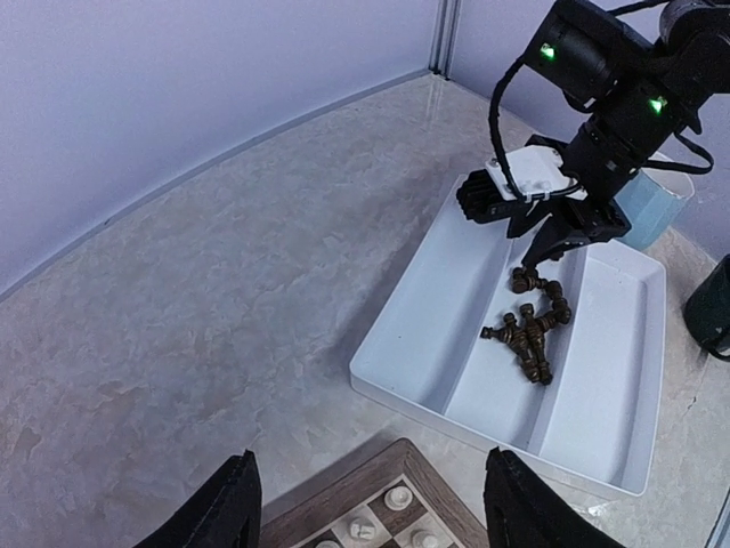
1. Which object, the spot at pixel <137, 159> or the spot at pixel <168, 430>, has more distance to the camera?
the spot at pixel <137, 159>
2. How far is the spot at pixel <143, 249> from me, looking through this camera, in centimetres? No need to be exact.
40 centimeters
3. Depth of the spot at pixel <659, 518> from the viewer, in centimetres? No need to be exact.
24 centimeters
